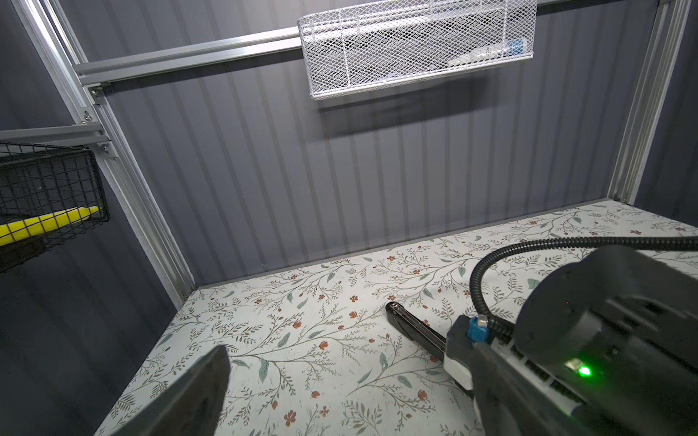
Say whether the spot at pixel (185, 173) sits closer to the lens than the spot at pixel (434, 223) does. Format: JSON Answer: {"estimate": true}
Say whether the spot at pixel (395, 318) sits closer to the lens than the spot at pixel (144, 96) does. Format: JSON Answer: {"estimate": true}
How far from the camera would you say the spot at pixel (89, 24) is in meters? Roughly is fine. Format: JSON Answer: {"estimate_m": 0.44}
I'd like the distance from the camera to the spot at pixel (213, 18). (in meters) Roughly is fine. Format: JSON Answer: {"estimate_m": 0.46}
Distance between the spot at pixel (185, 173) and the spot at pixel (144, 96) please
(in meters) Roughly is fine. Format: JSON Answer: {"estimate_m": 0.16}
